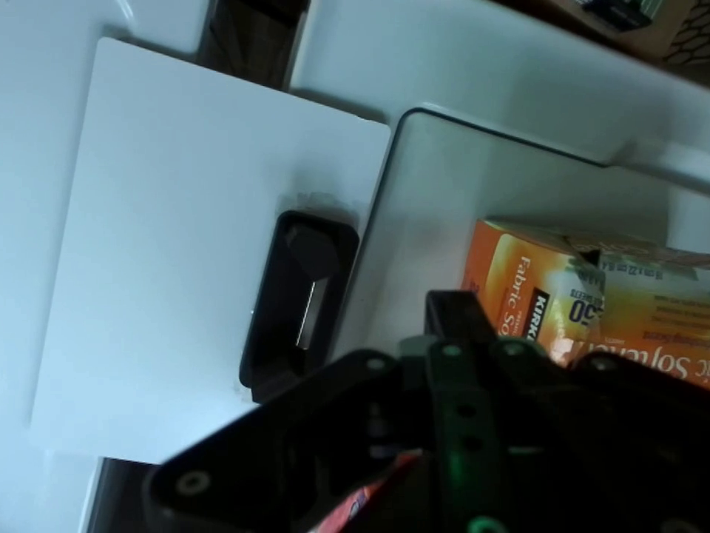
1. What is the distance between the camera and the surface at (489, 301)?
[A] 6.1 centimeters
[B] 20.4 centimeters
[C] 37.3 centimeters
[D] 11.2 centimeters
[C]
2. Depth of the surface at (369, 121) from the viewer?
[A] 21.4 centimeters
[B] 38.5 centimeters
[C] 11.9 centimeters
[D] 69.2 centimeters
[B]
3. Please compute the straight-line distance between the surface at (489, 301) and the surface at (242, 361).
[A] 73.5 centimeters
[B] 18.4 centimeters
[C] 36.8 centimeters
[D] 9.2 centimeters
[B]
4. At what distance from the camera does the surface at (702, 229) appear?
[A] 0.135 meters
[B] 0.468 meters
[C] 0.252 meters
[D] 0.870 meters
[B]
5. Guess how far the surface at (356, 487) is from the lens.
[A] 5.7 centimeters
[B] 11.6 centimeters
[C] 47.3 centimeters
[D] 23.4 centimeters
[B]
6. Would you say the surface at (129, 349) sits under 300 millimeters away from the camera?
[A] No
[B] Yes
[A]
